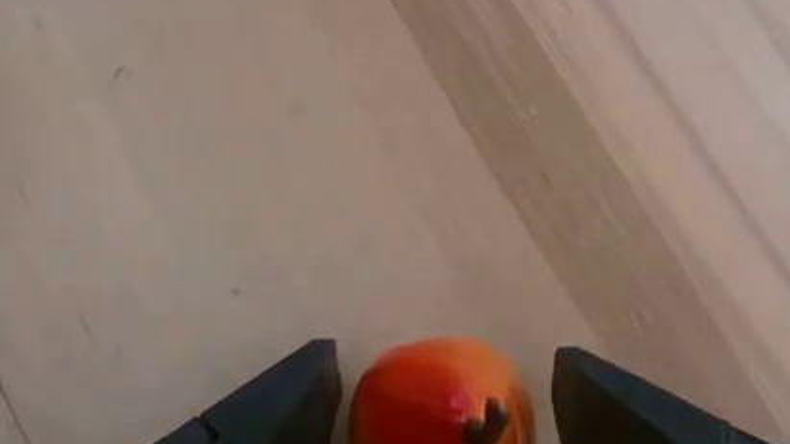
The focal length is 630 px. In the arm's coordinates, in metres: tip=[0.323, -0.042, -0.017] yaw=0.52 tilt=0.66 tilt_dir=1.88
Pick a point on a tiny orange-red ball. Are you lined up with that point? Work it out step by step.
Tiny orange-red ball: pixel (439, 431)
Where the gripper would land if lowered straight down: (455, 367)
Error right in the image ~ -0.007 m
Error up in the image ~ -0.011 m
Image right, in the arm's axes = (cos(yaw), sin(yaw)) = (cos(0.52), sin(0.52)) = (0.868, 0.497)
Image up, in the arm's axes = (-sin(yaw), cos(yaw)) = (-0.497, 0.868)
Move = error right * image right + error up * image up = -0.007 * (0.868, 0.497) + (-0.011) * (-0.497, 0.868) = (-0.001, -0.013) m
Target = tip + move = (0.323, -0.042) + (-0.001, -0.013) = (0.322, -0.055) m
Distance to move = sqrt((-0.001)**2 + (-0.013)**2) = 0.013 m
Lined up (within 0.02 m)? 0.013 < 0.02, so yes
